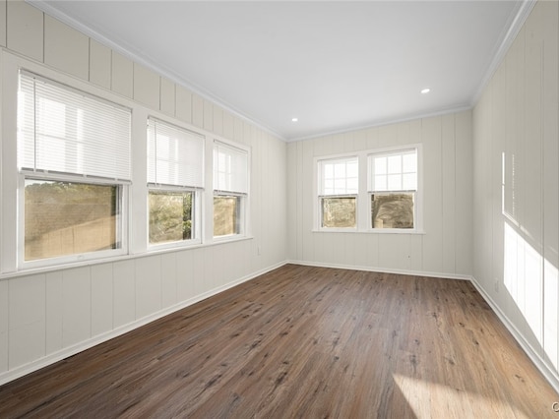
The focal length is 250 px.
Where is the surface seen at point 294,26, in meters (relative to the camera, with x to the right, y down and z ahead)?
(0.14, -1.65, 2.22)

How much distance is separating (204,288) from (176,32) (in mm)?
2933

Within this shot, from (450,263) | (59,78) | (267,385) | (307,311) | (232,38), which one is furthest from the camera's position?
(450,263)

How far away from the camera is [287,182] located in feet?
18.6

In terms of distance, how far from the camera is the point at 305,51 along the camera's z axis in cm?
258

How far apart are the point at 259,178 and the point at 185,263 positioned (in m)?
2.19

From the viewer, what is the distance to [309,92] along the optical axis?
3510 millimetres

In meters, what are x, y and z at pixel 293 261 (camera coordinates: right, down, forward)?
(0.32, 1.17, 5.56)

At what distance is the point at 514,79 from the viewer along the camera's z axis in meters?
2.31

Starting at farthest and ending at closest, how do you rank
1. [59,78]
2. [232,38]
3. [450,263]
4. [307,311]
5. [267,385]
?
1. [450,263]
2. [307,311]
3. [232,38]
4. [59,78]
5. [267,385]

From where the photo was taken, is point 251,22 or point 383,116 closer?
point 251,22

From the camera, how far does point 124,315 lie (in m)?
2.41

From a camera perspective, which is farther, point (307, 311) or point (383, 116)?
point (383, 116)

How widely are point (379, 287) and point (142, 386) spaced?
3225 mm

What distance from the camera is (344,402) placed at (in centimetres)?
152

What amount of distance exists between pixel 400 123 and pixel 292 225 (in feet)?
9.59

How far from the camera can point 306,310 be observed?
296 centimetres

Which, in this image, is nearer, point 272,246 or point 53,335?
point 53,335

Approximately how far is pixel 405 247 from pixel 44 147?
5.04 metres

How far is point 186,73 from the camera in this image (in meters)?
2.95

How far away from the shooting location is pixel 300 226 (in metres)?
5.49

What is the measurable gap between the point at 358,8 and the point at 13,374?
3.81 metres

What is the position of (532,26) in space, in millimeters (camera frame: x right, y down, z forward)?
(1998, -1445, 1960)
